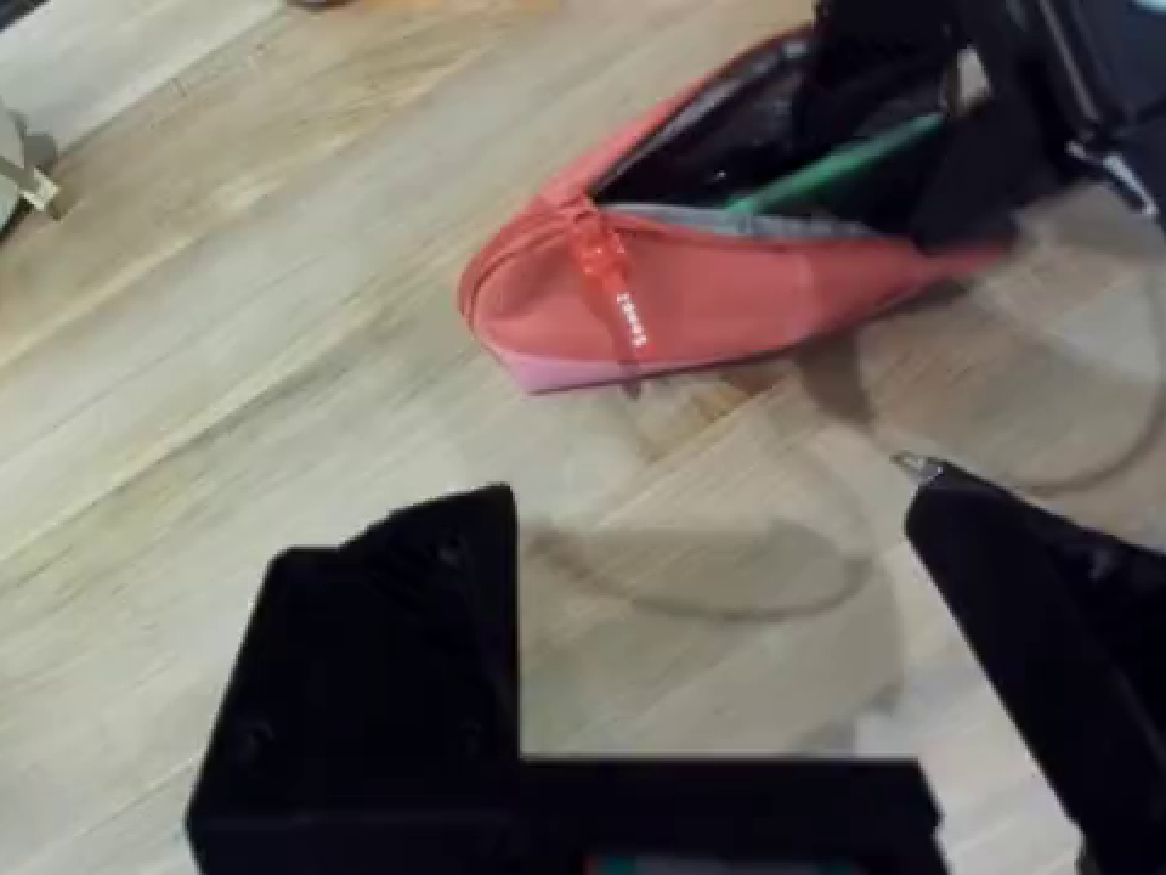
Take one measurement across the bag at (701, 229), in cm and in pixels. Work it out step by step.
Actual span ≈ 21.2 cm
Opposite edges: (471, 328), (940, 127)
Span in the image = sqrt((940 - 471)^2 + (328 - 127)^2) = 510 px
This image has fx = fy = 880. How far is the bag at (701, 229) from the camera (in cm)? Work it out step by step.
Depth = focal length * actual span / span in the image = 880 * 21.2 / 510 = 36.6 cm
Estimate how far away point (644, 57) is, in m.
0.454
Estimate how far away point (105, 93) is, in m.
0.487
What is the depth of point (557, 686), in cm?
40.6
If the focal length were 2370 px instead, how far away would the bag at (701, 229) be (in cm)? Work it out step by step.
Depth = focal length * actual span / span in the image = 2370 * 21.2 / 510 = 98.5 cm
